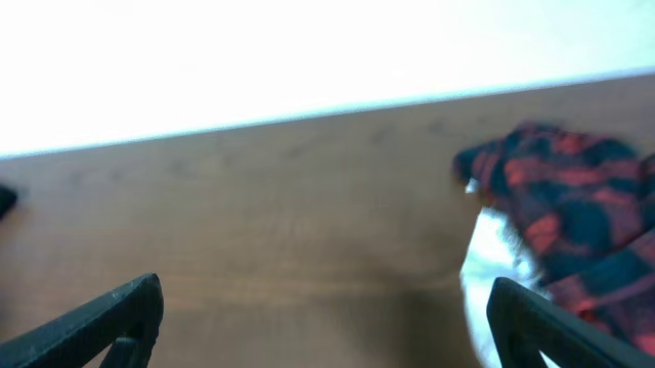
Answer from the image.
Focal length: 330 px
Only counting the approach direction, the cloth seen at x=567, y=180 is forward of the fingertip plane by 21.7 cm.
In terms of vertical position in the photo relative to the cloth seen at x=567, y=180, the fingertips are further down.
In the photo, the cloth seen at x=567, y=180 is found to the right of the gripper.
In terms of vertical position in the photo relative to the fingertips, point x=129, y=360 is further down.
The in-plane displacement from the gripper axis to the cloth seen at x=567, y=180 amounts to 23.1 cm right and 5.8 cm down.
